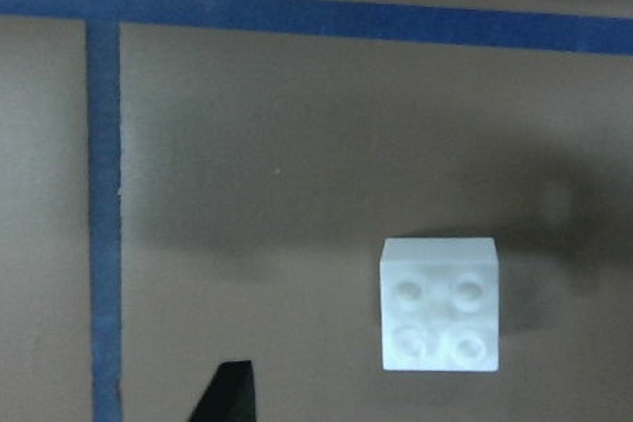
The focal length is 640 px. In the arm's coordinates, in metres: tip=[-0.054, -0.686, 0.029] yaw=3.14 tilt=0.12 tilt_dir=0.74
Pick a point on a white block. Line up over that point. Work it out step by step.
White block: at (440, 283)
Going straight down, the gripper lands at: (451, 348)
Gap right in the picture: about -0.003 m
Gap up in the picture: about 0.017 m
Picture right, in the arm's axes = (cos(yaw), sin(yaw)) = (cos(3.14), sin(3.14)) = (-1.000, 0.002)
Picture up, in the arm's axes = (-sin(yaw), cos(yaw)) = (-0.002, -1.000)
Move = gap right * picture right + gap up * picture up = -0.003 * (-1.000, 0.002) + 0.017 * (-0.002, -1.000) = (0.003, -0.017) m
Target = tip + move = (-0.054, -0.686) + (0.003, -0.017) = (-0.051, -0.703) m
Length of the move = sqrt(0.003^2 + (-0.017)^2) = 0.017 m
Lined up before moving (within 0.02 m)? 0.017 < 0.02, so yes
